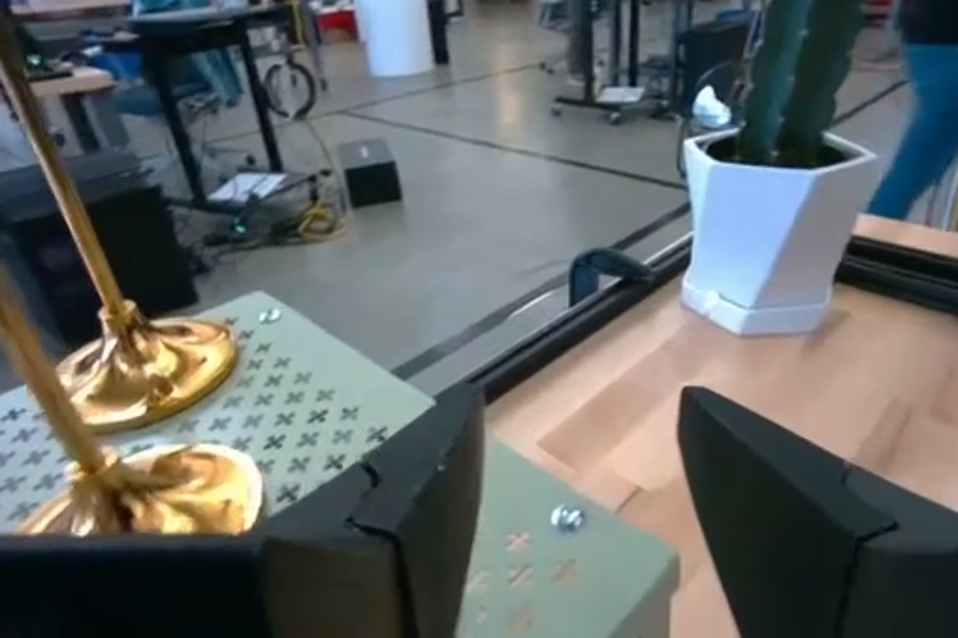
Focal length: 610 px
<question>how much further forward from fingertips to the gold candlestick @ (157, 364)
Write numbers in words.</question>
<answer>ten centimetres</answer>
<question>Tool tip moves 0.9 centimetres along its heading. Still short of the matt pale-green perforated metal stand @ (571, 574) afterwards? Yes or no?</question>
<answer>yes</answer>
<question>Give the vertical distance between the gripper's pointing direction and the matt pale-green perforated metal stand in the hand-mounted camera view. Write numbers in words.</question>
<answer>down six centimetres</answer>
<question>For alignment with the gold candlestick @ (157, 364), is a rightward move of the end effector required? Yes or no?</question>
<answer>no</answer>
